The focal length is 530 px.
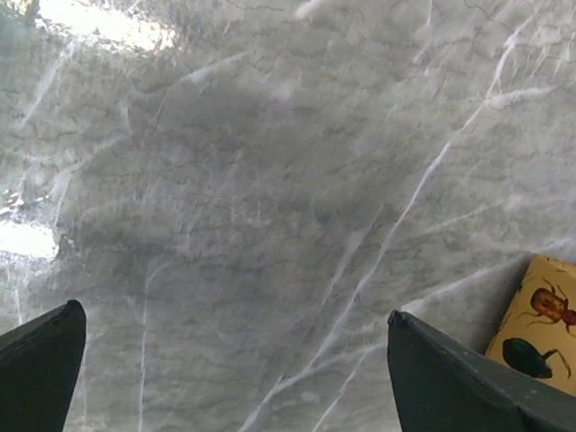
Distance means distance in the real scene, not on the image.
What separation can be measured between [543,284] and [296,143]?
4.50 inches

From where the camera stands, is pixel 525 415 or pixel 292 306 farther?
pixel 292 306

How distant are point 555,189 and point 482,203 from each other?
3.5 centimetres

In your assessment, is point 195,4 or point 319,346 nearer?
point 195,4

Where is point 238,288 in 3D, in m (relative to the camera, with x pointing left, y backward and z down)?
(0.020, -0.210, 0.029)

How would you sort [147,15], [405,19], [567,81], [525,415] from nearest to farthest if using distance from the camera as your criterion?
[525,415]
[147,15]
[405,19]
[567,81]

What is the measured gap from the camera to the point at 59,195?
0.609ft

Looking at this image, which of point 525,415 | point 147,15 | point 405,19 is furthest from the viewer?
point 405,19

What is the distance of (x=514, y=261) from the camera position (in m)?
0.239

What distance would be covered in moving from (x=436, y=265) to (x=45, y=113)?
166mm

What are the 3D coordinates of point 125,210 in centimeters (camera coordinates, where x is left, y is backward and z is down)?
(6.0, -19.2, -0.2)

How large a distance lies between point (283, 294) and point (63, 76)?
4.53 inches

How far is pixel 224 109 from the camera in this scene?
0.193m

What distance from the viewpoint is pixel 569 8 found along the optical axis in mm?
217

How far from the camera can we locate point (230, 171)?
0.199 meters

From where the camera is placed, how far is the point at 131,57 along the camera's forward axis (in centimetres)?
18.2

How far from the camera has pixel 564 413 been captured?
0.079 meters

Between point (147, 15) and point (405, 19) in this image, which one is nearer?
point (147, 15)

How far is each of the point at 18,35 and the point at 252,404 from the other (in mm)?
168

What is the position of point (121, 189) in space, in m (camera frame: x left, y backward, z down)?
(0.061, -0.191, -0.010)

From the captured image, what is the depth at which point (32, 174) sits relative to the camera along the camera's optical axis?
182 millimetres

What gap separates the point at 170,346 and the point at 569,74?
19.6 centimetres

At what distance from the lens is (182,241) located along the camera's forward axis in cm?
20.0
